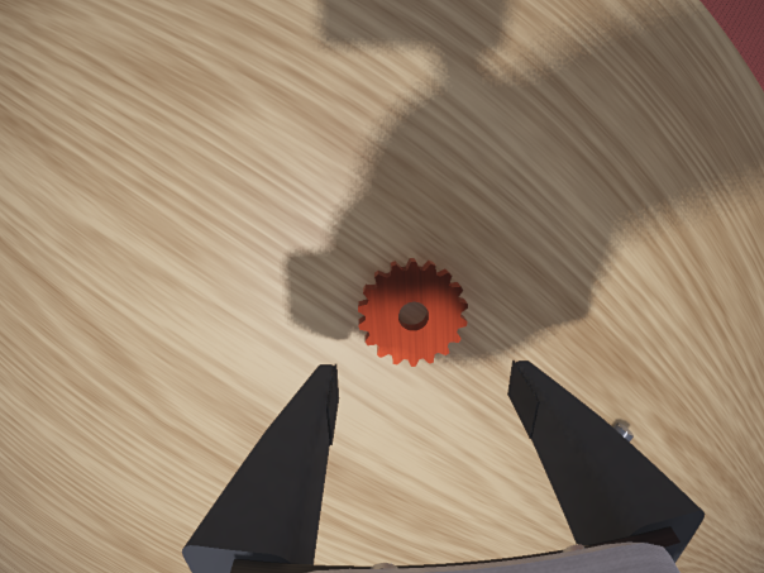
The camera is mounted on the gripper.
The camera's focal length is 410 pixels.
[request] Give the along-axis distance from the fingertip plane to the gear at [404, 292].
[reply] 36mm
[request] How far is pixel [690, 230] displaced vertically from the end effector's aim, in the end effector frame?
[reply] 60mm up
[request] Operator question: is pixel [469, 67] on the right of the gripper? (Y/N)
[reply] Y
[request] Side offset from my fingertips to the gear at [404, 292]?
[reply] 7mm left
